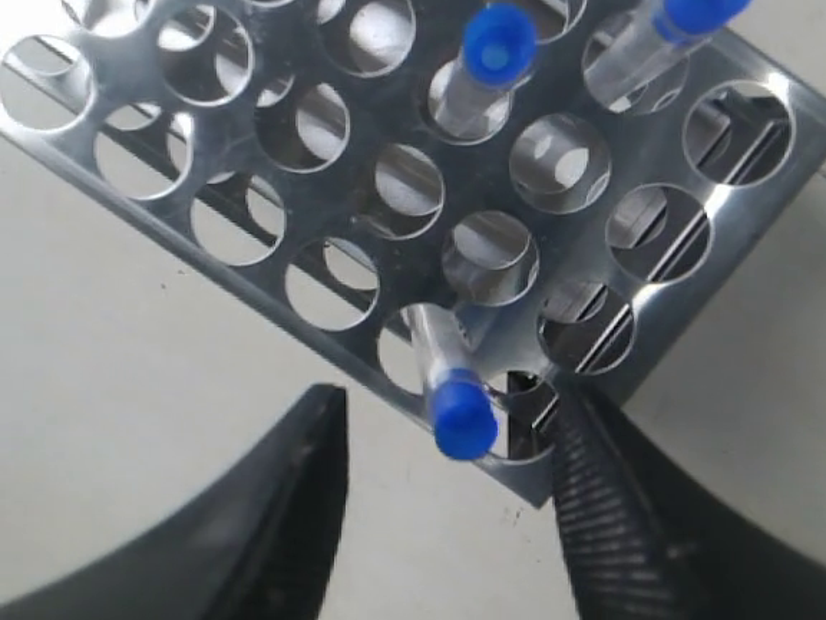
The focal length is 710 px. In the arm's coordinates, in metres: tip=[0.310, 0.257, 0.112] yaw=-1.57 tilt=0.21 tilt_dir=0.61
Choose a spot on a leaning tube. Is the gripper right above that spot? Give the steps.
Leaning tube: at (448, 363)
Where the gripper would land: (456, 423)
Error right in the picture ≈ -0.003 m
Error up in the picture ≈ 0.006 m
Picture right, in the arm's axes = (cos(yaw), sin(yaw)) = (cos(-1.57), sin(-1.57)) = (0.001, -1.000)
Picture up, in the arm's axes = (-sin(yaw), cos(yaw)) = (1.000, 0.001)
Move = error right * picture right + error up * picture up = -0.003 * (0.001, -1.000) + 0.006 * (1.000, 0.001) = (0.006, 0.003) m
Target = tip + move = (0.310, 0.257) + (0.006, 0.003) = (0.316, 0.260) m
Length of the move = sqrt(0.006^2 + 0.003^2) = 0.007 m
Lined up (within 0.02 m)? 0.007 < 0.02, so yes
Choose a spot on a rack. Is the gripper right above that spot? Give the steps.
Rack: at (174, 205)
Where the gripper would land: (456, 423)
Error right in the picture ≈ -0.068 m
Error up in the picture ≈ 0.031 m
Picture right, in the arm's axes = (cos(yaw), sin(yaw)) = (cos(-1.57), sin(-1.57)) = (0.001, -1.000)
Picture up, in the arm's axes = (-sin(yaw), cos(yaw)) = (1.000, 0.001)
Move = error right * picture right + error up * picture up = -0.068 * (0.001, -1.000) + 0.031 * (1.000, 0.001) = (0.031, 0.068) m
Target = tip + move = (0.310, 0.257) + (0.031, 0.068) = (0.341, 0.325) m
Length of the move = sqrt(0.031^2 + 0.068^2) = 0.075 m
Lined up (within 0.02 m)? 0.075 >= 0.02, so no
